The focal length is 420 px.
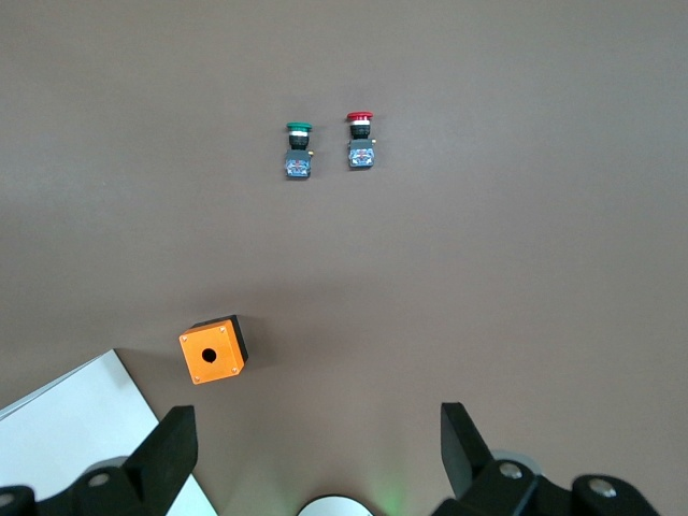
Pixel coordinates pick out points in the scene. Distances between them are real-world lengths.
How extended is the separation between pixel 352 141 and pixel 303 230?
0.505 feet

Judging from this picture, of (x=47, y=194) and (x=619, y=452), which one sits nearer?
(x=47, y=194)

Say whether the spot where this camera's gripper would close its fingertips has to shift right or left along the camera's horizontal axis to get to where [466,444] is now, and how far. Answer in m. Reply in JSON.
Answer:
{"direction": "right", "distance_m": 0.045}

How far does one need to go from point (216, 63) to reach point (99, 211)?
0.955ft

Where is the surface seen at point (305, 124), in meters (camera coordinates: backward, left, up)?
(-0.606, 0.059, 0.198)

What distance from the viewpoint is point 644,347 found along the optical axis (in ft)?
2.22

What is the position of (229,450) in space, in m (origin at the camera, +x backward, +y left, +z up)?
(-0.703, 0.199, -0.326)

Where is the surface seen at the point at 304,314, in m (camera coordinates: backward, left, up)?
(-0.670, 0.067, -0.088)

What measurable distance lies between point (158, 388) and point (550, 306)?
25.84 inches

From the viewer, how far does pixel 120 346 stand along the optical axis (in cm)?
67.6

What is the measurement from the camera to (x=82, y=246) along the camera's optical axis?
0.65 metres

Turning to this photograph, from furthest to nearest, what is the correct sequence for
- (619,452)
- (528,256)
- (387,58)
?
(619,452) > (528,256) > (387,58)

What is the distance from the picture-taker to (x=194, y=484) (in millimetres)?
696

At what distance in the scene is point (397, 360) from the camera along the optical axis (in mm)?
681

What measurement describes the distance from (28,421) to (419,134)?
2.041 feet

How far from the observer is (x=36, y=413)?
1.574ft

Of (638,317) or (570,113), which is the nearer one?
(570,113)

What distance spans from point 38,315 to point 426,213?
0.65 m

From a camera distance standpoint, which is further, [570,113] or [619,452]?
[619,452]

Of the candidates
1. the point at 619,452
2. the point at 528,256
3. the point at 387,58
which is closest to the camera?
the point at 387,58

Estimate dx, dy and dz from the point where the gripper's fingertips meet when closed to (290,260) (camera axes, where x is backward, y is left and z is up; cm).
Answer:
(-49.3, 7.7, 5.8)

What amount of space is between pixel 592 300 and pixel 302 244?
1.557ft

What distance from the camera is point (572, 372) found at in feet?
2.24

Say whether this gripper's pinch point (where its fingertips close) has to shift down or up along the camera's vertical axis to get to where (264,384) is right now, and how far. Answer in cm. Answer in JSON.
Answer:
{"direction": "down", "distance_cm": 14.6}

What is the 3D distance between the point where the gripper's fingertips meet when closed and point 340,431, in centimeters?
58.2

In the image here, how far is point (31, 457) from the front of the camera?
45.0 centimetres

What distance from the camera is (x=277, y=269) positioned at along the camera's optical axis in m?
0.66
